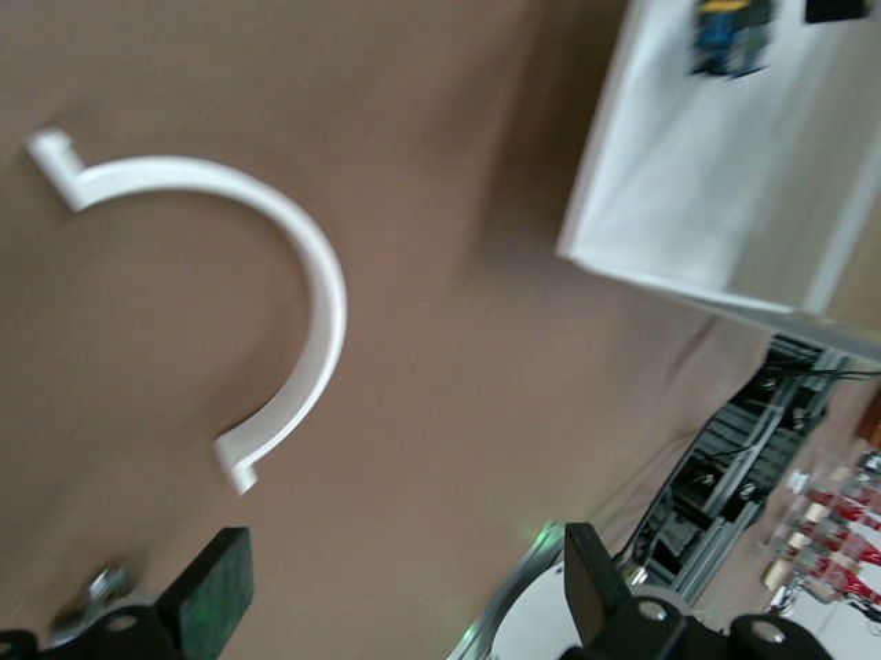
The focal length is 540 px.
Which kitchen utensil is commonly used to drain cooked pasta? A colander
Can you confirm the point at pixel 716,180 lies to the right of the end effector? yes
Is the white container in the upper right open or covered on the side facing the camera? Open
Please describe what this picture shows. A white curved piece with flared ends lies on a brown surface between two dark gripper fingers, with an open white container holding a few items at the upper right and mechanical equipment with cables at the lower right.
